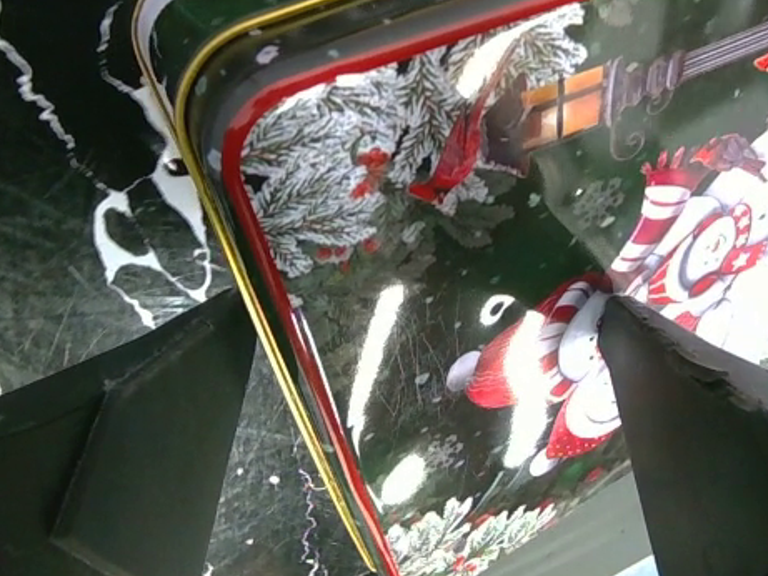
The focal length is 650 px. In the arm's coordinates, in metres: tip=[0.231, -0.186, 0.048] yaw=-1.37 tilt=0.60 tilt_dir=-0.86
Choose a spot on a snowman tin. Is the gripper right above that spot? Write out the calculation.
Snowman tin: at (623, 67)
Going straight down, the gripper lands at: (430, 308)
Gap right in the image: about 0.025 m
Gap up in the image: about 0.060 m
Image right, in the arm's axes = (cos(yaw), sin(yaw)) = (cos(-1.37), sin(-1.37)) = (0.199, -0.980)
Image up, in the arm's axes = (-sin(yaw), cos(yaw)) = (0.980, 0.199)
Move = gap right * image right + gap up * image up = 0.025 * (0.199, -0.980) + 0.060 * (0.980, 0.199) = (0.064, -0.013) m
Goal = tip + move = (0.231, -0.186) + (0.064, -0.013) = (0.295, -0.199) m
Length of the move = sqrt(0.064^2 + (-0.013)^2) = 0.065 m
Lined up (within 0.02 m)? 0.065 >= 0.02, so no
